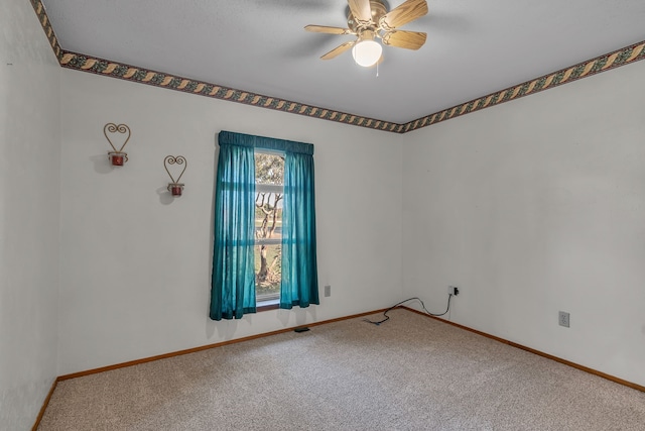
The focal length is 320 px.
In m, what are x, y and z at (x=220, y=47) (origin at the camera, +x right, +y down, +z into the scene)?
(-0.78, -1.27, 2.45)

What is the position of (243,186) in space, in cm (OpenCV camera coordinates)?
(-79, -29, 324)

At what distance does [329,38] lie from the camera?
2.32 m

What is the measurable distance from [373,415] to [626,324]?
2091mm

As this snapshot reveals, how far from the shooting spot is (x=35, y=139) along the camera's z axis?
6.30 feet

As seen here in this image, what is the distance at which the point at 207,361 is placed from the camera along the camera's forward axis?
283 cm

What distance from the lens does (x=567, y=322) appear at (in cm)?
281

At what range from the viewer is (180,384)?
2.46 metres

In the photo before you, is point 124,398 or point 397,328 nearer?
point 124,398

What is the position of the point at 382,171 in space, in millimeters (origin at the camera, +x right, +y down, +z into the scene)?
(815, -602, 4379)

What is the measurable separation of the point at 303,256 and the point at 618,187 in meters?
2.84

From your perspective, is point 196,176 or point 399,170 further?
point 399,170

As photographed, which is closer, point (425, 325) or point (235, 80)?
point (235, 80)

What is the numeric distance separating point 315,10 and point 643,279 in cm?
303

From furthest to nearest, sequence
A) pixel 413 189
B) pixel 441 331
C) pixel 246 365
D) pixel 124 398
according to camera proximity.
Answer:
pixel 413 189 → pixel 441 331 → pixel 246 365 → pixel 124 398

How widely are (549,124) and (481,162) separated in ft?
2.38

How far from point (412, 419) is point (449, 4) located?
2572 millimetres

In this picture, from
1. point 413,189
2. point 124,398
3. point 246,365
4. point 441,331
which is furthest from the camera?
point 413,189

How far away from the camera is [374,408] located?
2176mm

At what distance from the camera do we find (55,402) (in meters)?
2.21

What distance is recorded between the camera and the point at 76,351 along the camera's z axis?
101 inches

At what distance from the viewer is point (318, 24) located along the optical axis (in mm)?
2174

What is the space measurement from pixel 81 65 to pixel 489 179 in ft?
12.8
